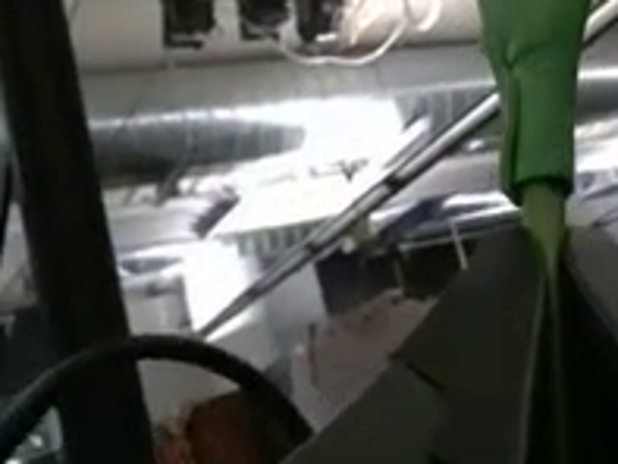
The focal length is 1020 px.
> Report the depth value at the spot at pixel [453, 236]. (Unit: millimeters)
5280 millimeters
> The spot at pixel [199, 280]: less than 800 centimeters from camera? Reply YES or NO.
YES
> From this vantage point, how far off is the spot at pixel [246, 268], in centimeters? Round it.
521 centimeters
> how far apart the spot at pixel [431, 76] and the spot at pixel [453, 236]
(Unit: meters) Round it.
0.99 meters
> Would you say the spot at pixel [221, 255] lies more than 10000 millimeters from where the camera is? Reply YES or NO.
NO
